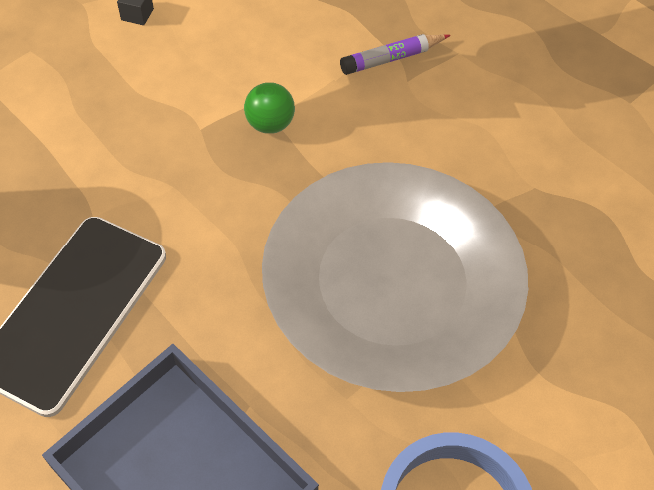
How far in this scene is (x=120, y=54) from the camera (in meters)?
0.746

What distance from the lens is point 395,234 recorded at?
25.64 inches

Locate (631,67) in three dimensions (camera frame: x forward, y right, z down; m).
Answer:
(0.752, 0.256, -0.149)

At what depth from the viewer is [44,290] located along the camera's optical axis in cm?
61.3

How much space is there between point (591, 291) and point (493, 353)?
0.100m

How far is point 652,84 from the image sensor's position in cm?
74.2

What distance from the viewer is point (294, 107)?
2.260ft

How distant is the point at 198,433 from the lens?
567mm

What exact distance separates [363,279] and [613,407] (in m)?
0.186

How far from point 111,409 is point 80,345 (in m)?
0.057

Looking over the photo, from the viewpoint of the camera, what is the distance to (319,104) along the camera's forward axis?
721 millimetres

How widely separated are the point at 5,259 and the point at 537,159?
1.345ft

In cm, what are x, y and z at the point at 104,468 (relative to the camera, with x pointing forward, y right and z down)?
(55.3, -14.0, 14.1)

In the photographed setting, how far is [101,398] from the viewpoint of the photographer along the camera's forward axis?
58.1 centimetres

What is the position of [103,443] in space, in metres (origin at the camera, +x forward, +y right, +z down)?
(0.561, -0.143, 0.127)

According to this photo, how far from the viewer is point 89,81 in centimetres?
72.9

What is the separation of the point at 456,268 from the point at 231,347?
0.170 meters
